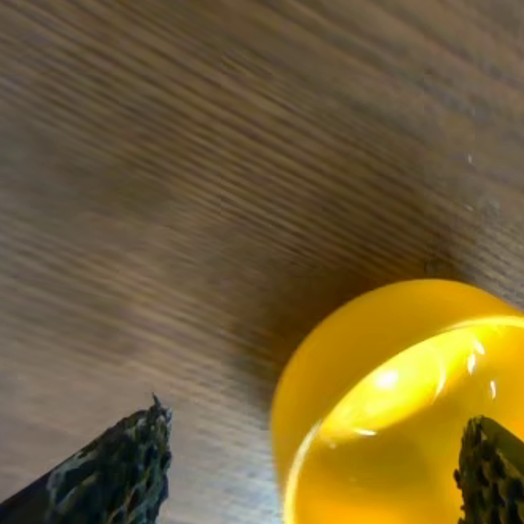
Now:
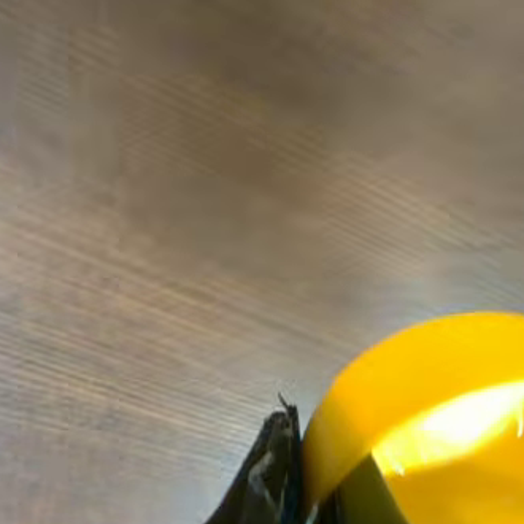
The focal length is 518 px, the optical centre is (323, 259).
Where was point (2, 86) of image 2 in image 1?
[9, 103]
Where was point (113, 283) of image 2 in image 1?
[139, 355]
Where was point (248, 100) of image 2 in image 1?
[318, 129]
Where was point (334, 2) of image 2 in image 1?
[424, 14]
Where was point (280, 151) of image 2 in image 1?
[352, 192]
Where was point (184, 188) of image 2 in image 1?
[235, 235]
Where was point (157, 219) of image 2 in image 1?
[199, 275]
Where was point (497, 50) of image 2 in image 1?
out of view
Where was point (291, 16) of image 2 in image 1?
[374, 29]
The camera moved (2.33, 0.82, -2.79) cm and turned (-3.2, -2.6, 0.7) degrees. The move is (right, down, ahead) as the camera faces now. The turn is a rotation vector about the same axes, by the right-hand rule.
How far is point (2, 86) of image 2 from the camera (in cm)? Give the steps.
In image 1: (9, 103)
Lens distortion: small
Without the rotation = (9, 103) rotated by (3.2, 2.6, -0.7) degrees = (33, 79)
Disparity in x = 33 - 2 = 31 px
Pixels from centre = 33 - 323 = -290 px
Depth = (focal length × move right - pixels from centre × move ahead) / disparity = (518 × 2.33 - (-290) × (-2.79)) / 31 = (1206.94 - 809.1) / 31 = 397.84 / 31 = 12.8 cm
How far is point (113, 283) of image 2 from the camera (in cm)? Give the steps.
In image 1: (139, 355)
Lens distortion: small
Without the rotation = (139, 355) rotated by (3.2, 2.6, -0.7) degrees = (168, 326)
Disparity in x = 168 - 113 = 55 px
Pixels from centre = 168 - 323 = -155 px
Depth = (focal length × move right - pixels from centre × move ahead) / disparity = (518 × 2.33 - (-155) × (-2.79)) / 55 = (1206.94 - 432.45) / 55 = 774.49 / 55 = 14.1 cm
